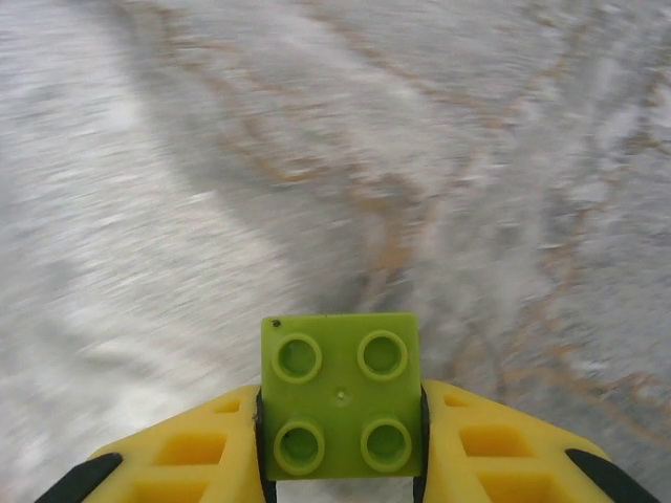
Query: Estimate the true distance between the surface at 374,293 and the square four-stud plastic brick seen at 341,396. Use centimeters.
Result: 4.4 cm or so.
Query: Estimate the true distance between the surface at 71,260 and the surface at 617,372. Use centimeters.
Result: 16.3 cm or so.
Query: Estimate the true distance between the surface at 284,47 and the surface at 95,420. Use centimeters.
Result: 12.8 cm or so.
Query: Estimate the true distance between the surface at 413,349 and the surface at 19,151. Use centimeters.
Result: 14.0 cm or so.
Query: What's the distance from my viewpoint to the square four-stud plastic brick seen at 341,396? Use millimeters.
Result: I'd say 80 mm.
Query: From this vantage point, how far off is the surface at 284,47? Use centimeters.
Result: It's about 13.2 cm away.
